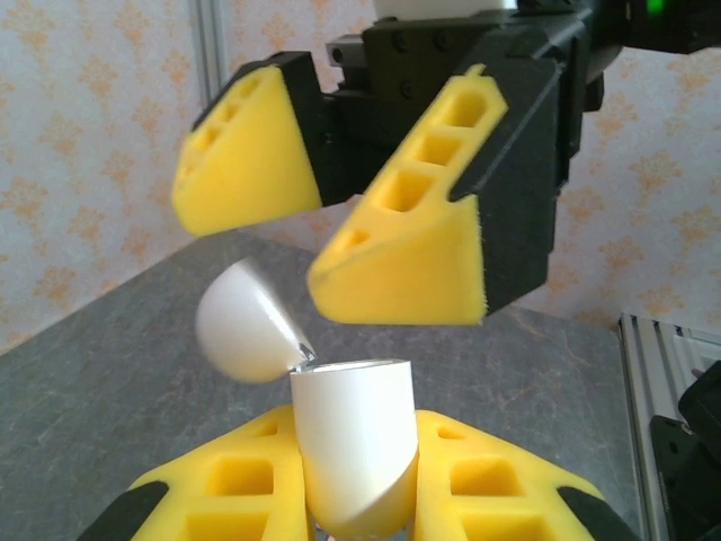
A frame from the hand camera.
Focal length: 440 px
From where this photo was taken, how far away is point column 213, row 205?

I'd say 14.8 cm.

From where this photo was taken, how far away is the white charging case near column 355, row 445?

I'd say 6.7 cm.

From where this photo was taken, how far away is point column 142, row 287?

I'd say 66.8 cm.

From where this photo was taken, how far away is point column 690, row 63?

I'd say 51.2 cm.

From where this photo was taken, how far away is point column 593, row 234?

I'd say 63.9 cm.

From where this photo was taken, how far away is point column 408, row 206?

I'd say 10.2 cm.

